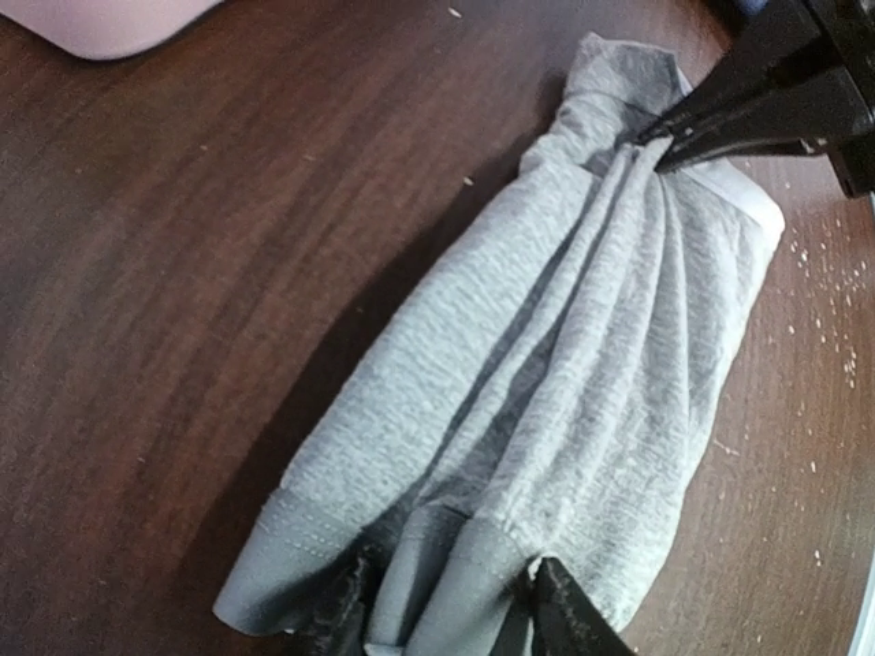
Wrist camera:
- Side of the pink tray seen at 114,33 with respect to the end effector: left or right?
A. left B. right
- A
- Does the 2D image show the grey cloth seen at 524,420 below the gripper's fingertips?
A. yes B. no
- B
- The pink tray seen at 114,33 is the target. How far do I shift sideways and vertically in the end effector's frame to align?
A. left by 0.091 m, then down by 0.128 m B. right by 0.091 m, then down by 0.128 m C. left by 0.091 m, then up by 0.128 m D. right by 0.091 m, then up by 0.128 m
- C
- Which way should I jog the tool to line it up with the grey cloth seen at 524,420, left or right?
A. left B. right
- B
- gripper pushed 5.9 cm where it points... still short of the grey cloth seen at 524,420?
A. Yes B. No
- B
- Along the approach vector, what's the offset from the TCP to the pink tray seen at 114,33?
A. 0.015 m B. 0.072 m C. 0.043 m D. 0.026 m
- C
